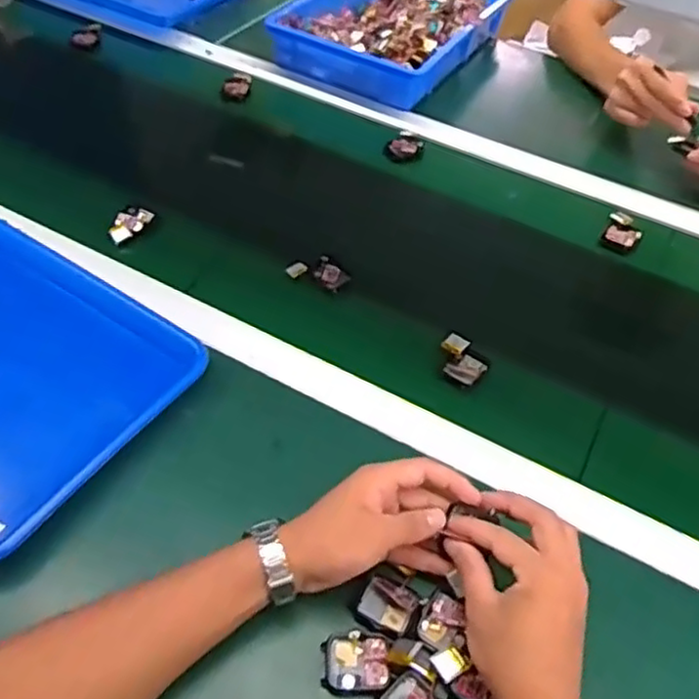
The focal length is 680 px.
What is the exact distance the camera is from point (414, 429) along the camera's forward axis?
0.608 m

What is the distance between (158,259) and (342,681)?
445 mm

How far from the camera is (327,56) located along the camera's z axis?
3.068 ft

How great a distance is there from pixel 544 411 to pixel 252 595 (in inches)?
12.41

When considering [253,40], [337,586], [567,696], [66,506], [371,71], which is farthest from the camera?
[253,40]

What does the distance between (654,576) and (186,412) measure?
39.3 cm

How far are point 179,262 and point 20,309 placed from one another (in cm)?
15.5

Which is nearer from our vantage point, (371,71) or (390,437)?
(390,437)

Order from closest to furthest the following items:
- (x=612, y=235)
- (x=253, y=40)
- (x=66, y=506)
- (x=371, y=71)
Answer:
(x=66, y=506), (x=612, y=235), (x=371, y=71), (x=253, y=40)

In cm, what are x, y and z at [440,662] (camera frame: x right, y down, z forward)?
(6.1, 20.8, 45.5)

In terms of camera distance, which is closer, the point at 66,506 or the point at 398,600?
the point at 398,600

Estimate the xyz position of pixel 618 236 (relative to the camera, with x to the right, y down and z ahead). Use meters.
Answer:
(0.299, -0.125, 0.759)

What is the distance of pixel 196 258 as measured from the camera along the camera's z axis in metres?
0.703

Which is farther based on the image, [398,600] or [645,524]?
[645,524]

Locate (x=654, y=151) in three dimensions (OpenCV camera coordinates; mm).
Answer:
(411, -266, 919)

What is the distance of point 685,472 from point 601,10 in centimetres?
74.3

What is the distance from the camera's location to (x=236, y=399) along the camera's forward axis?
1.894 feet

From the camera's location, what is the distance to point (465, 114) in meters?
1.027

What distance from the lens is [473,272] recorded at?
83.5cm

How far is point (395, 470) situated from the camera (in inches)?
18.65

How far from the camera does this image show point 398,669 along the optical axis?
453 mm

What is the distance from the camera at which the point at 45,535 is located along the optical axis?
0.520 m

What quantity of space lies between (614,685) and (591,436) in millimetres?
195
